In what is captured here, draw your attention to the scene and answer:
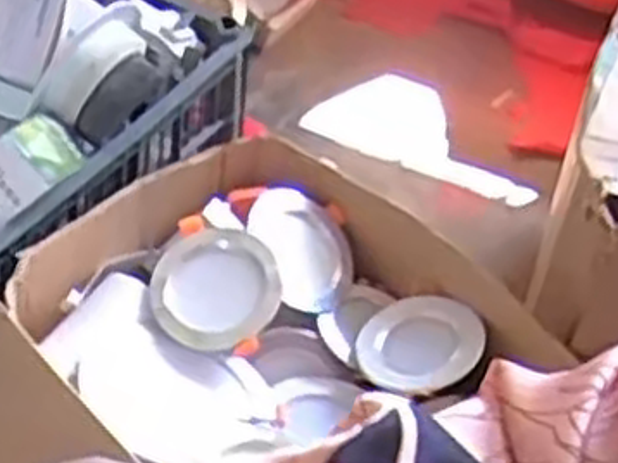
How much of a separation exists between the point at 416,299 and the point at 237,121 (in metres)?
0.31

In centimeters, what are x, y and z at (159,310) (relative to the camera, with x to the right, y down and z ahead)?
(-10.9, 5.7, 84.7)

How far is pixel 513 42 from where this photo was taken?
1540mm

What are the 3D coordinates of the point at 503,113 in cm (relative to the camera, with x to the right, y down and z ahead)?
(23.7, -14.4, 146.7)

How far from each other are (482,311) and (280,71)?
69.0cm

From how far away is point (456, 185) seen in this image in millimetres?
1378

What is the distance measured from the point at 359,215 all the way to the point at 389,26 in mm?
707

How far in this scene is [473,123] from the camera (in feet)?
4.70

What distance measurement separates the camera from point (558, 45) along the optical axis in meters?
1.53

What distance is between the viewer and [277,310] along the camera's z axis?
0.86 metres

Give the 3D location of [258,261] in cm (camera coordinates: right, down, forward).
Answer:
(-3.9, 2.3, 88.2)

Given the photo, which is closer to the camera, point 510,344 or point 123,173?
point 510,344

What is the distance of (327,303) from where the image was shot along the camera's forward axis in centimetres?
91.1

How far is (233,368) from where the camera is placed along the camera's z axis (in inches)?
33.74

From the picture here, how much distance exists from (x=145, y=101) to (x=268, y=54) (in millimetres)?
556

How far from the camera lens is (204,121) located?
1083 mm

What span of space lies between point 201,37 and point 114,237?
244 millimetres

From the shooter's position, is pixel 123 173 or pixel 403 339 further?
pixel 123 173

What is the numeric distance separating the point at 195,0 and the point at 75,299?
667mm

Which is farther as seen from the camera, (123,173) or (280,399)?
(123,173)

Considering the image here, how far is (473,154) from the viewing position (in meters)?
1.42
